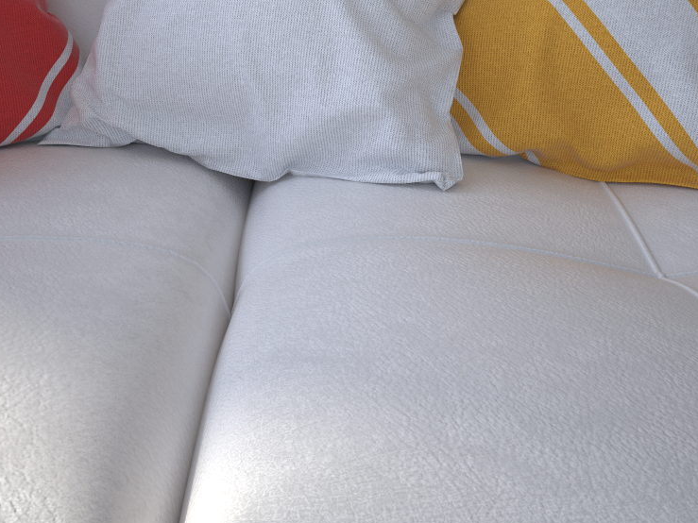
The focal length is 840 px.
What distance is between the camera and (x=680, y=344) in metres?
0.64

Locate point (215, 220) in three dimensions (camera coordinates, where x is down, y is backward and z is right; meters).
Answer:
(-0.05, -0.91, -0.15)

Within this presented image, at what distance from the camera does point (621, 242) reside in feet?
2.83

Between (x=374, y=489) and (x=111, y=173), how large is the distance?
1.93ft

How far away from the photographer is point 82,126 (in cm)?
101

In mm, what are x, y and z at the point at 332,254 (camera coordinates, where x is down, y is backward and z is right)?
(-7, -767, -15)

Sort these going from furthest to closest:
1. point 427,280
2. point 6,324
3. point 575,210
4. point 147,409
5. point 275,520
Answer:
1. point 575,210
2. point 427,280
3. point 6,324
4. point 147,409
5. point 275,520

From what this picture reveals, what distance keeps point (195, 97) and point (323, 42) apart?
173 mm

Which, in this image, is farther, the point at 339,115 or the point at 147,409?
the point at 339,115

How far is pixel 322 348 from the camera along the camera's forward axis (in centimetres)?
61

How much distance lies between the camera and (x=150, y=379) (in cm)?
60

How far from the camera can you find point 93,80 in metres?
0.99

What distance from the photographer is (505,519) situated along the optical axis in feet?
1.55

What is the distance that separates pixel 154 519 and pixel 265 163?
1.78ft

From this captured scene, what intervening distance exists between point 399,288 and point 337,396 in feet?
0.52

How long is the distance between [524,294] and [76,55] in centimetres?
69

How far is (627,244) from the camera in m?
0.86

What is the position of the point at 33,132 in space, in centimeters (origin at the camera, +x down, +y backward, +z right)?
(-16, -101, -39)

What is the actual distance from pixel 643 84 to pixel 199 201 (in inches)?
19.9

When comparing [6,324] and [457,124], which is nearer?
[6,324]

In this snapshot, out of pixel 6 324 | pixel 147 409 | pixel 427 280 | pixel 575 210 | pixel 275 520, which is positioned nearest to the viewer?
pixel 275 520

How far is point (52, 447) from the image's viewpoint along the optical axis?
1.64ft

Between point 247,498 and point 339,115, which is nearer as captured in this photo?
point 247,498
